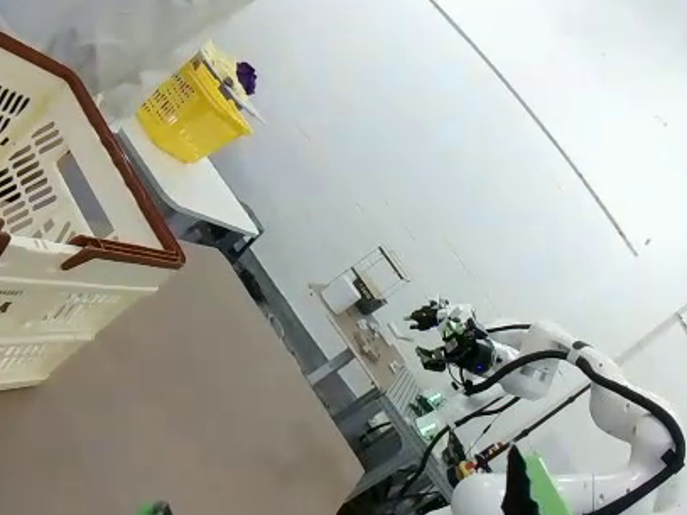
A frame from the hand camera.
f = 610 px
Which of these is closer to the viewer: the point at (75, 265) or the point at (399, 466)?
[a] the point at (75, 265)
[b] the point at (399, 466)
a
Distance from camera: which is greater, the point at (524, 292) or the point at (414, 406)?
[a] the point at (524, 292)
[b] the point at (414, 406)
a
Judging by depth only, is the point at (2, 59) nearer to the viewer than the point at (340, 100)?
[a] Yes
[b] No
a
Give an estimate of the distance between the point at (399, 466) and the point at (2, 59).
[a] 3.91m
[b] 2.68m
b
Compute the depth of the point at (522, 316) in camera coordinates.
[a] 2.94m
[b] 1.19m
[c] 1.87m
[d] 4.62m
d
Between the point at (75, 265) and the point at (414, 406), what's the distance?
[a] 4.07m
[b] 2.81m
b
